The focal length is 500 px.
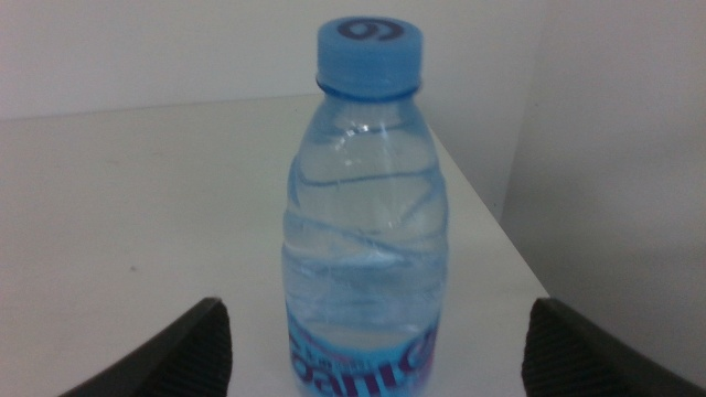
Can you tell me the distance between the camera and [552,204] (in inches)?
21.26

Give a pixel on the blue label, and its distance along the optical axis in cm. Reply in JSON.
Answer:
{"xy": [359, 362], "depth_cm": 18.6}

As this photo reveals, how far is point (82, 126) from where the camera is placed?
438 mm

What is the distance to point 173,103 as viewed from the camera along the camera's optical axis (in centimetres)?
47.8

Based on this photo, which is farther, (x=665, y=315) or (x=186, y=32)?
(x=186, y=32)

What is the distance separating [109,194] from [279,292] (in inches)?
6.32

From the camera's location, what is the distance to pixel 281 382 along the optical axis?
241 mm

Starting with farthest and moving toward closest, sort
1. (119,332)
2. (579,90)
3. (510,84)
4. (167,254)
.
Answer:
1. (510,84)
2. (579,90)
3. (167,254)
4. (119,332)

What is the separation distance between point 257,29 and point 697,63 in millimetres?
349

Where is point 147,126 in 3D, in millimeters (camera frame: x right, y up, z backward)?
(-182, 63, -444)

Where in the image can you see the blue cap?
(370, 50)

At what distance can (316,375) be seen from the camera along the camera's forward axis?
0.657 feet

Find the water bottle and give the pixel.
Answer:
[366,210]

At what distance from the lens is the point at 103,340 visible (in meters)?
0.257

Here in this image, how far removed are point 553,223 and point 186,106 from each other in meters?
0.397

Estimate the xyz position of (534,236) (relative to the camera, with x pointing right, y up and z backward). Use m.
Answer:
(0.210, -0.045, -0.581)

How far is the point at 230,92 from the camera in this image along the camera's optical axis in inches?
19.13

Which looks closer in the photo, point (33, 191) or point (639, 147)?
point (33, 191)

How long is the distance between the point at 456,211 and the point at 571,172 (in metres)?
0.202

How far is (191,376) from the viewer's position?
94 mm
